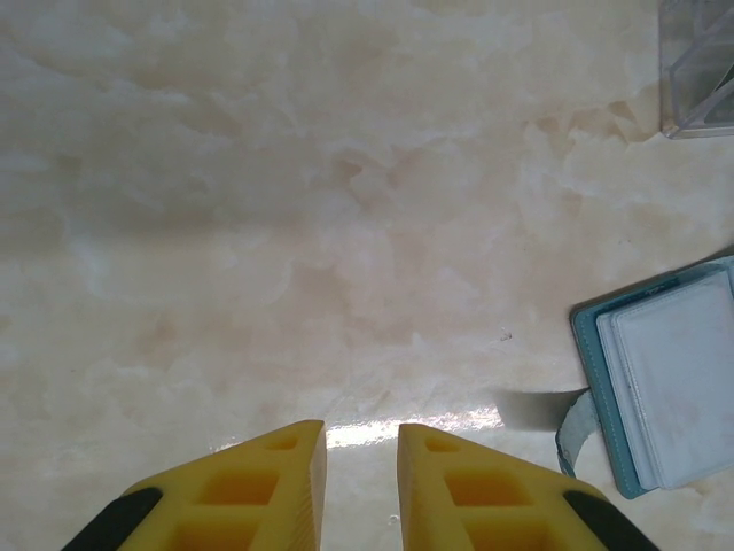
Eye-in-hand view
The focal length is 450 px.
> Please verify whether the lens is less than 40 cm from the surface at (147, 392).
Yes
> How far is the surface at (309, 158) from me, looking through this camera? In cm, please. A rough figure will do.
Around 20 cm.
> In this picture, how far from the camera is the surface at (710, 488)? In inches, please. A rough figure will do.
About 9 in.
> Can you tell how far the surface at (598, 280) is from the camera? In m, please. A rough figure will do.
Approximately 0.22 m.
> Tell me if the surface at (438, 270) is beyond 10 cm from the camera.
Yes
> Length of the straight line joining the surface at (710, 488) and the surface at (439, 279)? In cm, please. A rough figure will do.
That's roughly 19 cm.
